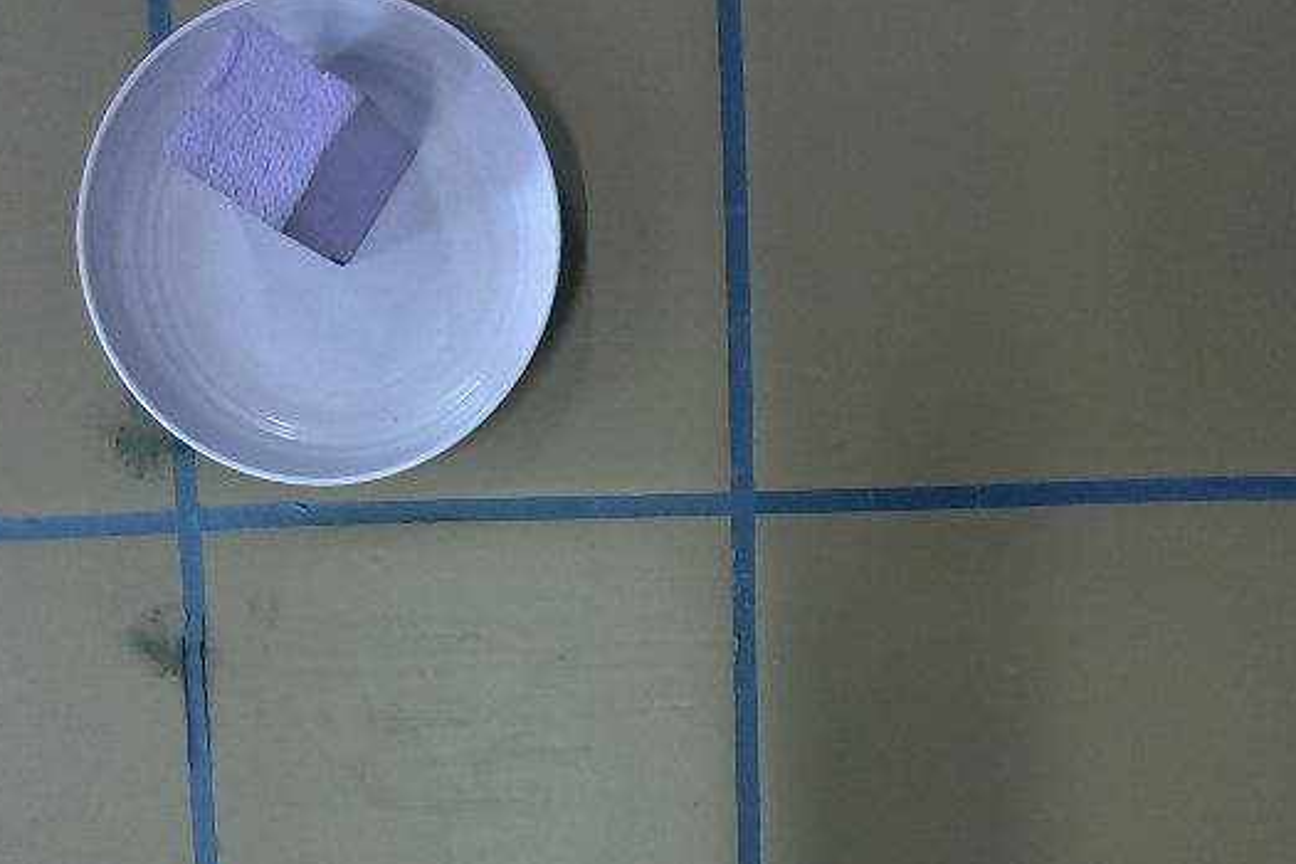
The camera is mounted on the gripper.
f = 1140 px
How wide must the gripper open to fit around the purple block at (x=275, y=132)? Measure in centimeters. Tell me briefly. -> Best guess: 7.8 cm.
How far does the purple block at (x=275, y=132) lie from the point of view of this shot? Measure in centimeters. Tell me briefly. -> The purple block at (x=275, y=132) sits about 41.4 cm away.
